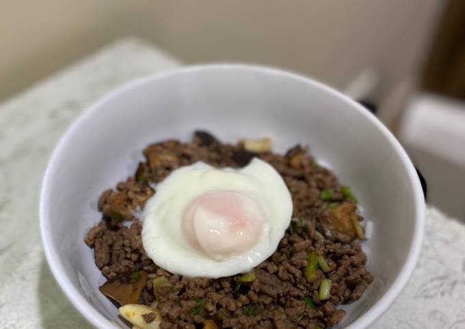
the sliced garlic near (258, 145) real-world length (millimeters) ... 19
width across the egg white (millimeters) ... 85
required jaw opening for the pink egg yolk (millimeters) ... 42
required jaw opening for the chopped green onion near (311, 267) (millimeters) ... 6
the sliced garlic near (258, 145) width (real) (millimeters) ... 8
